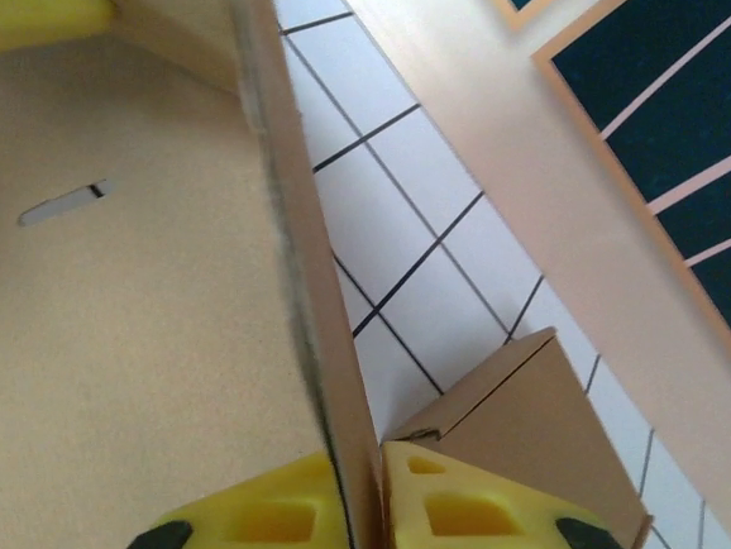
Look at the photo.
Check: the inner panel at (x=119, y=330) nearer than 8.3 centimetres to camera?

No.

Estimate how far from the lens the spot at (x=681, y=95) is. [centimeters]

35.5

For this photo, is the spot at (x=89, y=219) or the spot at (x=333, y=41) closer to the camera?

spot at (x=89, y=219)

